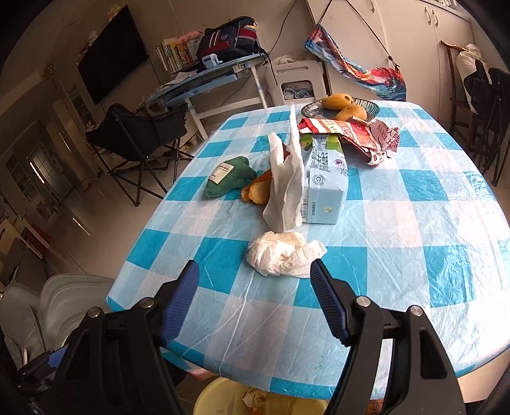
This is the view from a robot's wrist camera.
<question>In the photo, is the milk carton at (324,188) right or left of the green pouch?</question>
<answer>right</answer>
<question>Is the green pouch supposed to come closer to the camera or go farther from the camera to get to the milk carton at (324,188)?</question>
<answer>closer</answer>
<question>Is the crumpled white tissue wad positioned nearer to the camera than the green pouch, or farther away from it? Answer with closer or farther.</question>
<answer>closer</answer>
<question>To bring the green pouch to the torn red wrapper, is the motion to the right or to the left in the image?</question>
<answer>right</answer>
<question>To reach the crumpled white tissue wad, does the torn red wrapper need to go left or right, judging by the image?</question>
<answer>left</answer>
